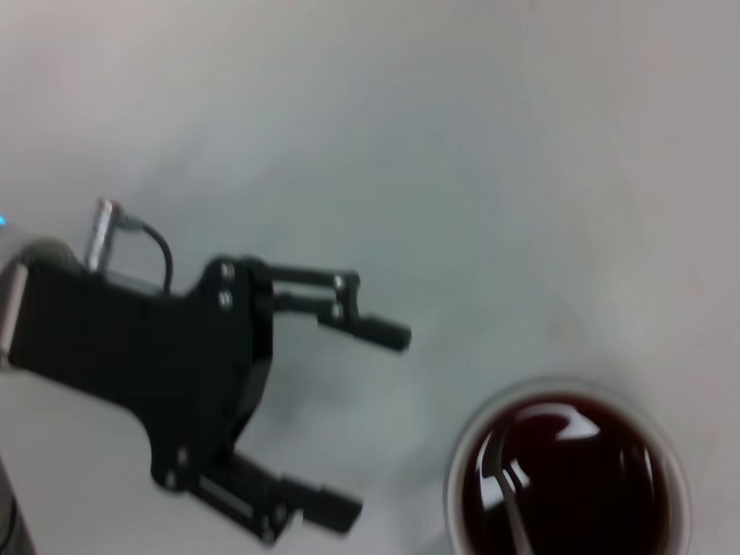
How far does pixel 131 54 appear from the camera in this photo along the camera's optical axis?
41.5cm

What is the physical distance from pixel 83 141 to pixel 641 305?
0.32 m

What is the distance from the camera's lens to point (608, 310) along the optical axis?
32.6cm

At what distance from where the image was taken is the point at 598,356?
0.32 meters

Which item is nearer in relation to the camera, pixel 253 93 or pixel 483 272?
pixel 483 272

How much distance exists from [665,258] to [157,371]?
229mm

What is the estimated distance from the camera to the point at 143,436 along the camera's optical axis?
0.36 metres

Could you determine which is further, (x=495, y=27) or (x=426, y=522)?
(x=495, y=27)

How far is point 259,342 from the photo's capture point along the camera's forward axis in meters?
0.26

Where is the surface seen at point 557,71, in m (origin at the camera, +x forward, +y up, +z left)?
(0.359, 0.106, -0.092)

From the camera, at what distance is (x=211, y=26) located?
40.9 centimetres

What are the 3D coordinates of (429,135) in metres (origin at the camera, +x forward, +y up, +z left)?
(0.365, 0.075, -0.027)

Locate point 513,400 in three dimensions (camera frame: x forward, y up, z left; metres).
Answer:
(0.311, -0.054, -0.060)

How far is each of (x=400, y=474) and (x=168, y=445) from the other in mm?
116

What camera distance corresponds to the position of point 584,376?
32.1 cm

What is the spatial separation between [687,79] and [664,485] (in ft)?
0.63

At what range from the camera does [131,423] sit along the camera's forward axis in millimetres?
361

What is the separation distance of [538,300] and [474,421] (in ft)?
0.22

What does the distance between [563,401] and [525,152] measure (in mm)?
126

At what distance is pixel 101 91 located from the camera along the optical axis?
0.41 m

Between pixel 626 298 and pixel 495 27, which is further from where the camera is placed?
pixel 495 27
